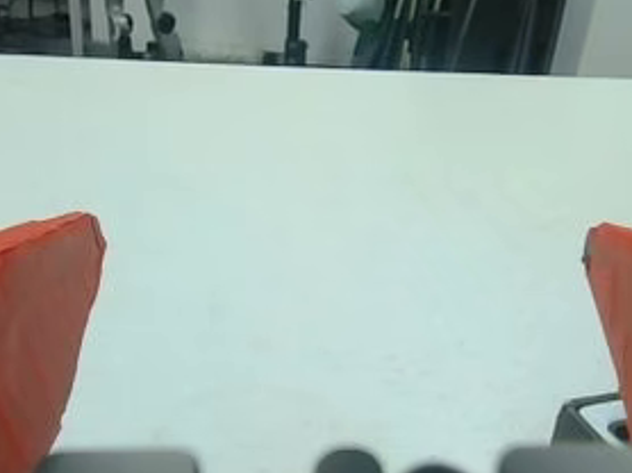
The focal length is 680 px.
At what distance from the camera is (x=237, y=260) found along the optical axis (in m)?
0.322

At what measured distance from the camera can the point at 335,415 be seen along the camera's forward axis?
0.221 meters

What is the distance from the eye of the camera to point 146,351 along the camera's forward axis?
24.5 cm

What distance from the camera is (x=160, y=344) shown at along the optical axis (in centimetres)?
25.1

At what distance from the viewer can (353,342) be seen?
266 mm

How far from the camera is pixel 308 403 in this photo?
0.226 meters

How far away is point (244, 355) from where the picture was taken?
249mm

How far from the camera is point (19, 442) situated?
0.306 ft

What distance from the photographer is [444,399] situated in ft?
0.775
